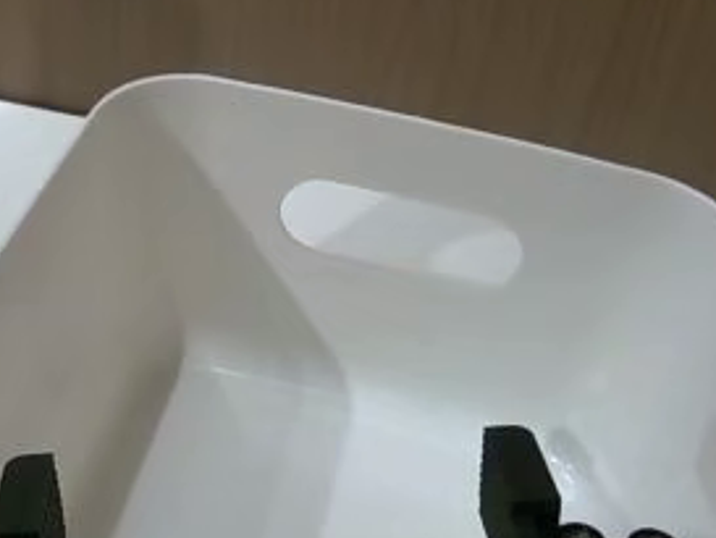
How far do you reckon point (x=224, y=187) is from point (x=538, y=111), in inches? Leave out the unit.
6.8

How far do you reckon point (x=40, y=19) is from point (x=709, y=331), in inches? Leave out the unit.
12.3

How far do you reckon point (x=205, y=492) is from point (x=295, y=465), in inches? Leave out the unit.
1.3

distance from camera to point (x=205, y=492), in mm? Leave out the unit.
350

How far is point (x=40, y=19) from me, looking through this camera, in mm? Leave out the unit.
453

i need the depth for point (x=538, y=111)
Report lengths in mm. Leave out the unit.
453

